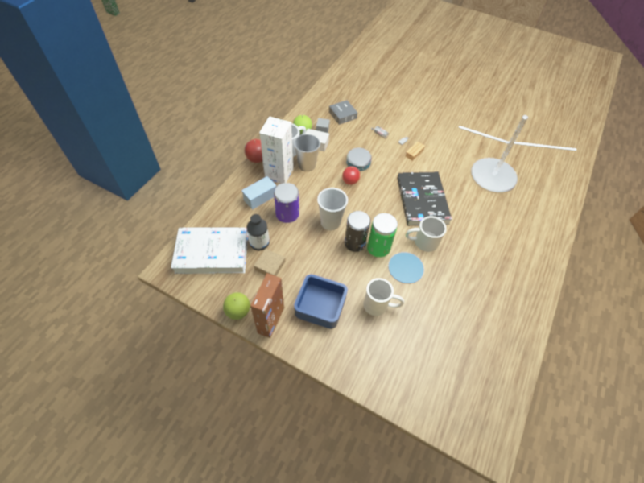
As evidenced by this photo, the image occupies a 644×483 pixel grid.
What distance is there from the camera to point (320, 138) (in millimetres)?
1458

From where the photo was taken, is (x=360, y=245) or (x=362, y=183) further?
(x=362, y=183)

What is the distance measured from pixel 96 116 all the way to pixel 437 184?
159.7 cm

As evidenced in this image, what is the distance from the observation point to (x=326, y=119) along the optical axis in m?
1.508

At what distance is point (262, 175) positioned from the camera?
1.409 m

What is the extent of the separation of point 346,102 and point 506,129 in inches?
23.81

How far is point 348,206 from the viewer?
134.6 centimetres

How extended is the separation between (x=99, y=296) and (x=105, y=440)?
26.65 inches

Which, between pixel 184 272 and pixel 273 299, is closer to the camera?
pixel 273 299

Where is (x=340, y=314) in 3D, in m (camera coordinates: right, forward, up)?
(0.048, 1.107, -0.191)

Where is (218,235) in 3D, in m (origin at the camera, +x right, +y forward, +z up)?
(-0.302, 1.230, 0.018)

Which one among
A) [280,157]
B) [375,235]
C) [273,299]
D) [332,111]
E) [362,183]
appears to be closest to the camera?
[273,299]

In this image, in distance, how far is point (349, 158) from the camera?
1.414 metres

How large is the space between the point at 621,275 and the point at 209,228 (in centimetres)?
215.6

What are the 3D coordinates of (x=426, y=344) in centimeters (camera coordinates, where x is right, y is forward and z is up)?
(27.2, 110.1, -27.0)

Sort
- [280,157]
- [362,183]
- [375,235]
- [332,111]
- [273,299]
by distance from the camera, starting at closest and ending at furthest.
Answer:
[273,299]
[375,235]
[280,157]
[362,183]
[332,111]

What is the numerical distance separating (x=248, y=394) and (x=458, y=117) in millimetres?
1432

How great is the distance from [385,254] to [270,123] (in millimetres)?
517

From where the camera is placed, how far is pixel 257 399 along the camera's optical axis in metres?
1.822

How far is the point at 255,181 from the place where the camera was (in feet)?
4.569

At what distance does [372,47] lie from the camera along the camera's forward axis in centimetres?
183.3

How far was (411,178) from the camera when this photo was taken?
1.385 m
